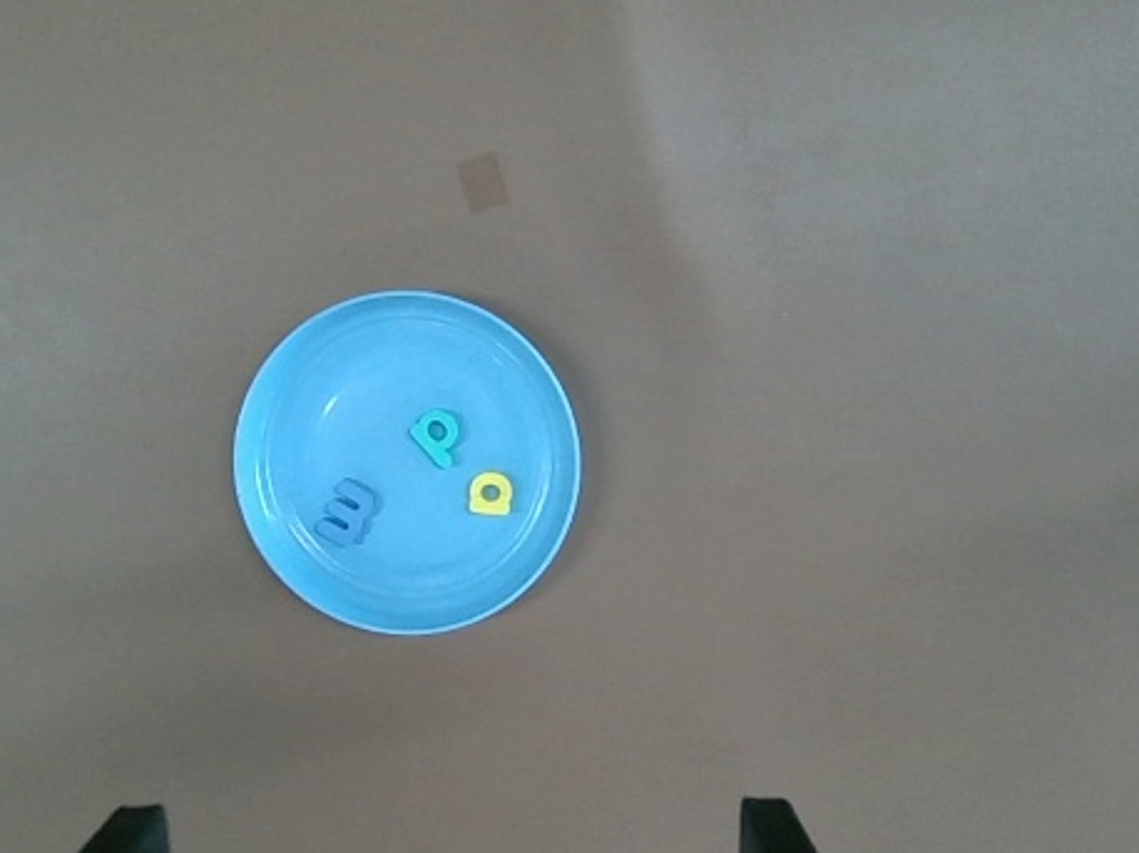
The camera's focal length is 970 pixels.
* **the blue plate near (404, 431) span across:** 8 in
* **the blue plate near (404, 431) z distance from camera:** 22 in
